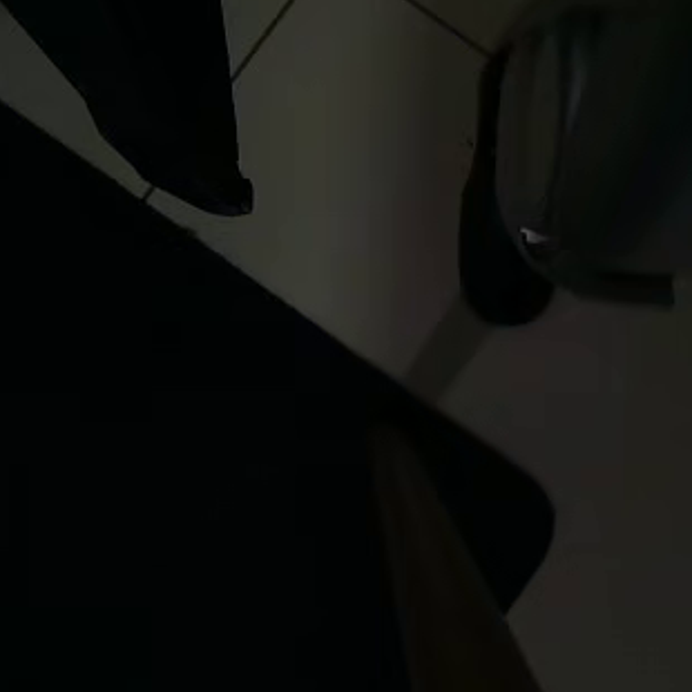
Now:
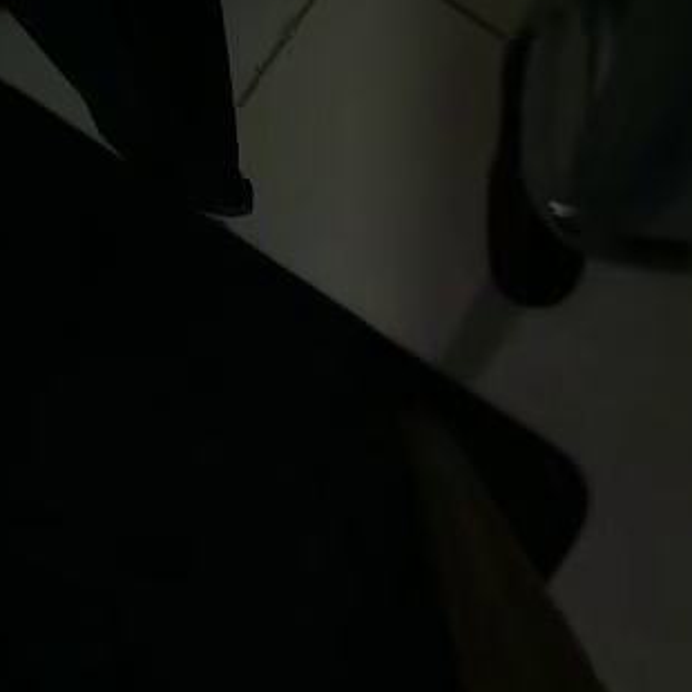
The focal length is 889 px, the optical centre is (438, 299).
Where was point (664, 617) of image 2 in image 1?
[627, 645]
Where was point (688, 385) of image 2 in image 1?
[658, 410]
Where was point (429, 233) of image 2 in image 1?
[400, 248]
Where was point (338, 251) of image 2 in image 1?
[306, 263]
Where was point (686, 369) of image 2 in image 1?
[656, 394]
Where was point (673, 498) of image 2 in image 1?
[639, 525]
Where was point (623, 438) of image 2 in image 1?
[591, 463]
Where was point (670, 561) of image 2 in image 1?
[635, 589]
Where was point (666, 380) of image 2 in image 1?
[636, 405]
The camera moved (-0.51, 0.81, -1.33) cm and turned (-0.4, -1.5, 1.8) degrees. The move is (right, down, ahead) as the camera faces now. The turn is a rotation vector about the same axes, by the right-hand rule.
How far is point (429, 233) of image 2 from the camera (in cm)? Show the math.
Match in image 1: (400, 248)
Lens distortion: small
Corrected for the turn = (400, 248) rotated by (0.4, 1.5, -1.8) degrees = (422, 243)
Disparity in y = 243 - 233 = 10 px
Pixels from centre = 243 - 299 = -56 px
Depth = (focal length × move down - pixels from centre × move ahead) / disparity = (889 × 0.81 - (-56) × (-1.33)) / 10 = (720.09 - 74.48) / 10 = 645.61 / 10 = 64.6 cm
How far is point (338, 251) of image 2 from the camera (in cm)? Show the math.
Match in image 1: (306, 263)
Lens distortion: small
Corrected for the turn = (306, 263) rotated by (0.4, 1.5, -1.8) degrees = (329, 261)
Disparity in y = 261 - 251 = 10 px
Pixels from centre = 261 - 299 = -38 px
Depth = (focal length × move down - pixels from centre × move ahead) / disparity = (889 × 0.81 - (-38) × (-1.33)) / 10 = (720.09 - 50.54) / 10 = 669.55 / 10 = 67.0 cm
